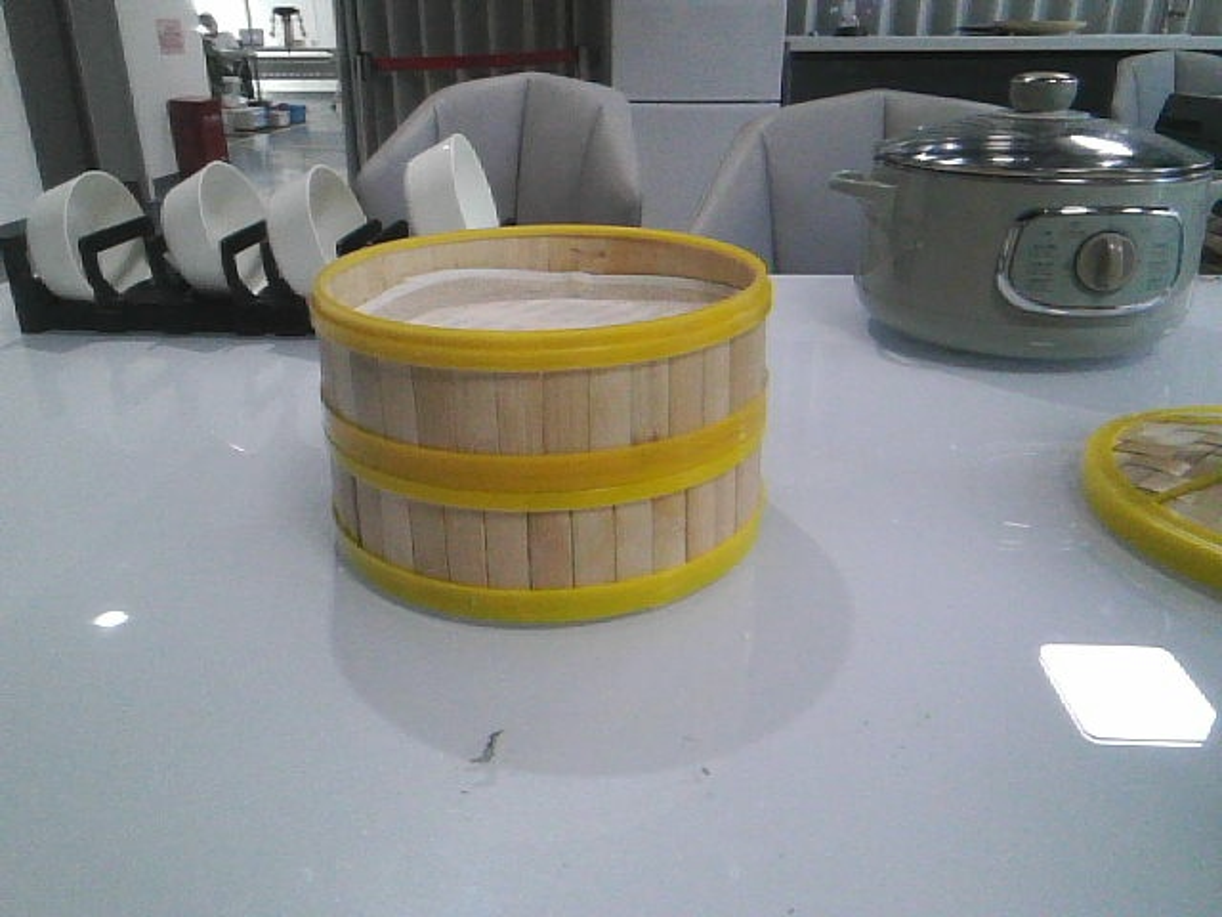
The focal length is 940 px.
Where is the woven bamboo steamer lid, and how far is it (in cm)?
(1154, 478), 47.3 cm
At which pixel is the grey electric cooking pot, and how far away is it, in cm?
(959, 264), 66.5 cm
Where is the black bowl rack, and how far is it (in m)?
(125, 287), 0.850 m
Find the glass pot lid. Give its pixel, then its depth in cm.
(1041, 130), 69.8 cm
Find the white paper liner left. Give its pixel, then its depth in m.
(482, 297), 0.541 m
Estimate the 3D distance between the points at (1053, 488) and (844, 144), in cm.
69.9
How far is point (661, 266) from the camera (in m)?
0.538
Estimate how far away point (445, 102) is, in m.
1.601
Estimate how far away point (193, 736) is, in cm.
34.3
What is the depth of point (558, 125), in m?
1.542
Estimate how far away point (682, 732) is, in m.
0.346
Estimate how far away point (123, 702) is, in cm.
36.1
